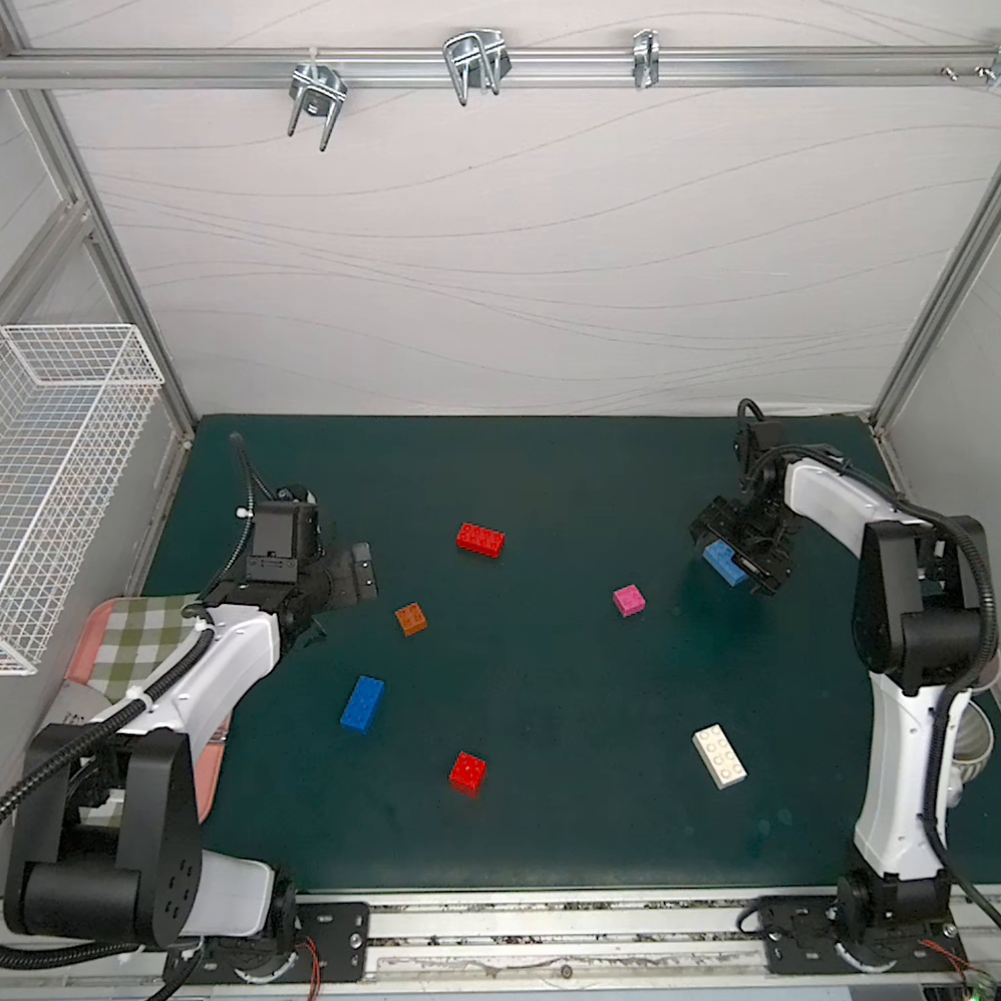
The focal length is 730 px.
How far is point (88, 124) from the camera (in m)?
0.883
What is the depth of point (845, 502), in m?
0.689
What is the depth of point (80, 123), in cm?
88.7
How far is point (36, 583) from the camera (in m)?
0.605
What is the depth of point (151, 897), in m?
0.425
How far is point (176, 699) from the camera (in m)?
0.498
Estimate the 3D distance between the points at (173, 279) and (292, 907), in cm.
82.9
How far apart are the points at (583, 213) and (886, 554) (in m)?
0.620
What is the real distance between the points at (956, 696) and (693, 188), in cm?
68.3
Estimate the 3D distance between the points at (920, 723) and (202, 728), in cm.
56.5
